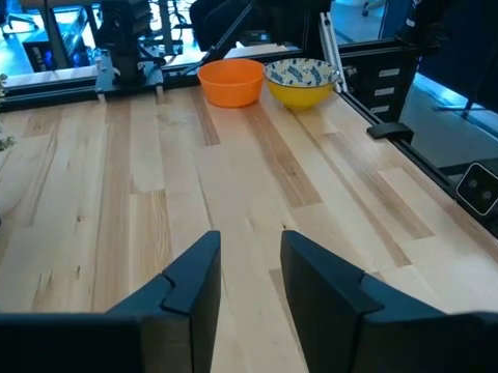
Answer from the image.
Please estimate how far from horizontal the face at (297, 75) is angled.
Around 36°.

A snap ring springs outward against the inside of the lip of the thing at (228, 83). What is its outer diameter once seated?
Around 11 centimeters.

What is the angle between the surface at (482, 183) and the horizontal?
Around 83°.

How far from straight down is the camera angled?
Around 50°.

